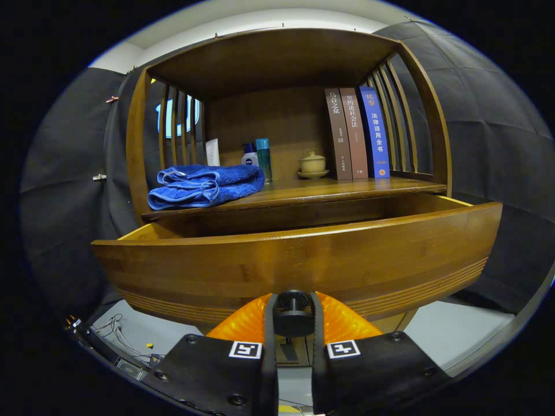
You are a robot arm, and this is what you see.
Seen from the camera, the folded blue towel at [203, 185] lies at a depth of 285 mm.
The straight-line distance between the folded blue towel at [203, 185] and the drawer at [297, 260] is 215 mm.
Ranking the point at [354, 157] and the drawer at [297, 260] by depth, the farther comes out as the point at [354, 157].
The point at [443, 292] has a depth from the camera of 134 mm.
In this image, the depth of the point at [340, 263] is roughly 139 mm.
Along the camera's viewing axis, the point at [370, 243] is 134 mm out.
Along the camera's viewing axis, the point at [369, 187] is 271 mm out.
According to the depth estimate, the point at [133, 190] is 270 mm from the camera.
